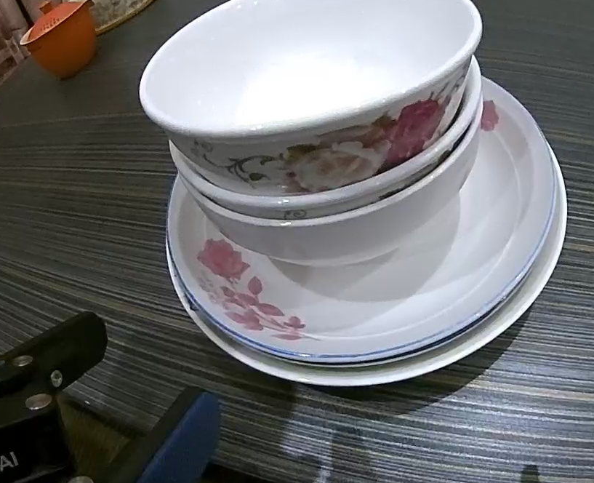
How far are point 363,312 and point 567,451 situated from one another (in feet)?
0.333

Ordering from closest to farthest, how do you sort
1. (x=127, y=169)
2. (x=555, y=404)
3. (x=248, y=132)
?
(x=248, y=132) < (x=555, y=404) < (x=127, y=169)

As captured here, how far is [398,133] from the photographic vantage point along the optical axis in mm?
112

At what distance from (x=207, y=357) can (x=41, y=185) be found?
0.241 meters

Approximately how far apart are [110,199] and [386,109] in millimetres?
245

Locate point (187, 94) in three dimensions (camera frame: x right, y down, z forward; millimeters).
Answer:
(-42, -52, 154)

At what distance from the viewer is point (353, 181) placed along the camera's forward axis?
0.122 meters

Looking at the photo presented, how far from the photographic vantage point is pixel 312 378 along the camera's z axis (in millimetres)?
151

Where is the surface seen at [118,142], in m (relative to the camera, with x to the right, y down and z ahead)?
(-0.146, -0.078, 0.333)

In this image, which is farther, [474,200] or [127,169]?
[127,169]

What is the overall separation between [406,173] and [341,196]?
0.064ft

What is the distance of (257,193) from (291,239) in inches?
0.79

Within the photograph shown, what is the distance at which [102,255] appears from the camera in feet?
0.871

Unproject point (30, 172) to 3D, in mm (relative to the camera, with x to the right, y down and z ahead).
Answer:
(-250, -64, 356)

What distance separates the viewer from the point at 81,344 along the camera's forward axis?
0.460 feet

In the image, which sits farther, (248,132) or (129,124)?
(129,124)

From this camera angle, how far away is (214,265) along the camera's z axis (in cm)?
19.7

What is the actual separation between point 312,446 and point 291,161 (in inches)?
4.69

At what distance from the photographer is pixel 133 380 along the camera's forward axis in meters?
0.211

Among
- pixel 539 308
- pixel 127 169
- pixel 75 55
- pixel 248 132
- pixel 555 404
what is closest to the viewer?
pixel 248 132

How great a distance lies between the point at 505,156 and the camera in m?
0.195

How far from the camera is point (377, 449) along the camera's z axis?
6.43 inches

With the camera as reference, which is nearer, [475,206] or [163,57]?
[163,57]
